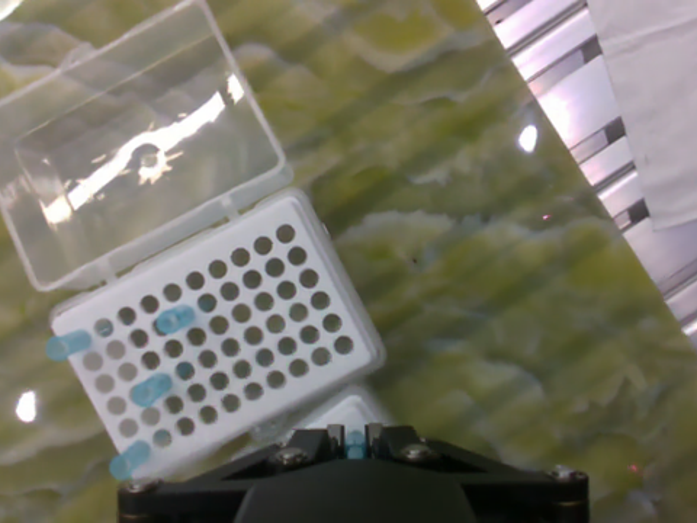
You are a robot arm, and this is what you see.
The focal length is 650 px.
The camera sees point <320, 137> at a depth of 323 millimeters.
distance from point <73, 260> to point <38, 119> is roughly 71 millimeters
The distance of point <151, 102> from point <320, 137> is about 84 millimeters.
